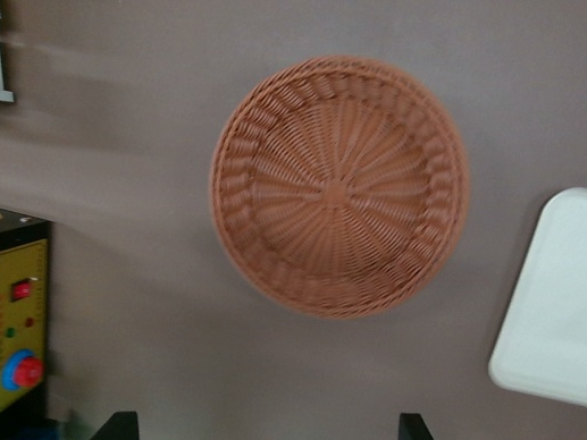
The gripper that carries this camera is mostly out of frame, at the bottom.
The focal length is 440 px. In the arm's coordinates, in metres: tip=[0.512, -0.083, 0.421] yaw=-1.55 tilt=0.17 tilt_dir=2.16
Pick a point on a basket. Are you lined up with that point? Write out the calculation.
Basket: pixel (338, 187)
Spot straight below the gripper: (339, 237)
Error right in the picture ≈ -0.002 m
Error up in the picture ≈ 0.062 m
Picture right, in the arm's axes = (cos(yaw), sin(yaw)) = (cos(-1.55), sin(-1.55)) = (0.021, -1.000)
Picture up, in the arm's axes = (-sin(yaw), cos(yaw)) = (1.000, 0.021)
Move = error right · picture right + error up · picture up = -0.002 · (0.021, -1.000) + 0.062 · (1.000, 0.021) = (0.062, 0.003) m
Goal = tip + move = (0.512, -0.083) + (0.062, 0.003) = (0.574, -0.080) m
Length of the move = √(0.062² + 0.003²) = 0.062 m
Lined up (within 0.02 m)? 0.062 ≥ 0.02, so no
